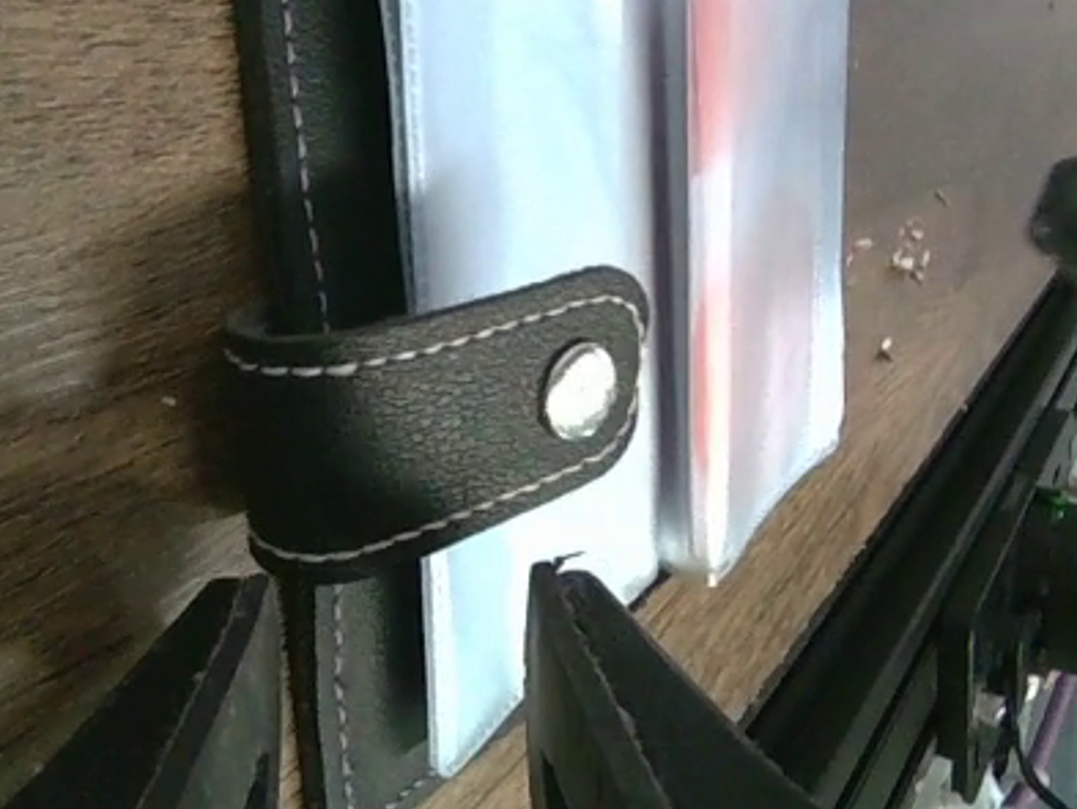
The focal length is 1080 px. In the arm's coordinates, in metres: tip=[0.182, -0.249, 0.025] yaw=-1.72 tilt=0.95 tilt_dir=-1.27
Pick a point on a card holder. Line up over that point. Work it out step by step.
Card holder: at (395, 437)
Where the gripper would land: (277, 596)
Error right in the image ≈ -0.002 m
Error up in the image ≈ 0.019 m
Image right, in the arm's axes = (cos(yaw), sin(yaw)) = (cos(-1.72), sin(-1.72)) = (-0.149, -0.989)
Image up, in the arm's axes = (-sin(yaw), cos(yaw)) = (0.989, -0.149)
Move = error right * image right + error up * image up = -0.002 * (-0.149, -0.989) + 0.019 * (0.989, -0.149) = (0.019, -0.001) m
Goal = tip + move = (0.182, -0.249) + (0.019, -0.001) = (0.201, -0.250) m
Length of the move = sqrt(0.019^2 + (-0.001)^2) = 0.019 m
Lined up to begin with (within 0.02 m)? 0.019 < 0.02, so yes
